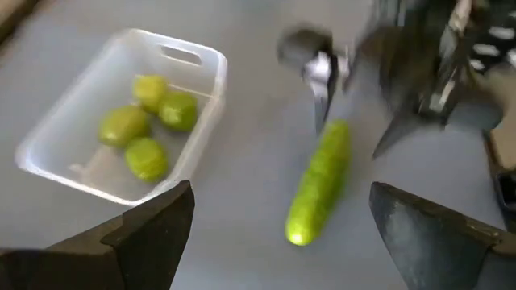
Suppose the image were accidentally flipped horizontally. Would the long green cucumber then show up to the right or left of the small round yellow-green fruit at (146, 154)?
left
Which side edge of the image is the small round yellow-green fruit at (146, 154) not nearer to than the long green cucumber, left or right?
right
